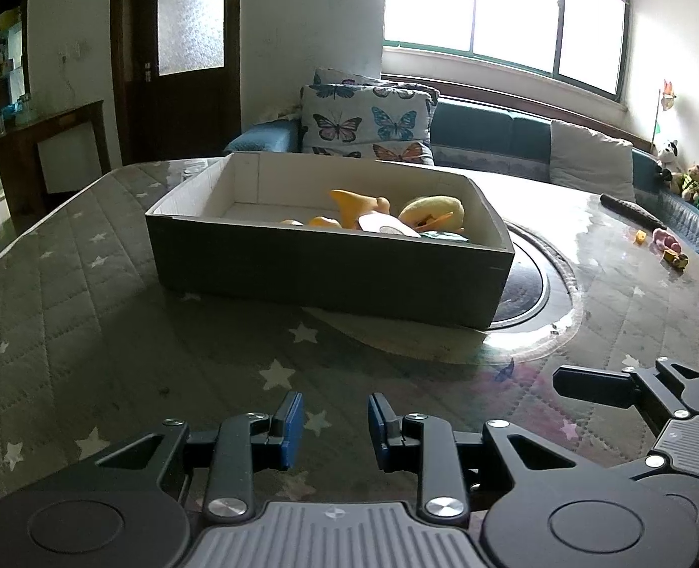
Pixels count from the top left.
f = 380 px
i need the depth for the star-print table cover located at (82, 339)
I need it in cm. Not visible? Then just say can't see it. 24
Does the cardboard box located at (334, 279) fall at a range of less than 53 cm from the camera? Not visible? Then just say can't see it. Yes
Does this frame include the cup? No
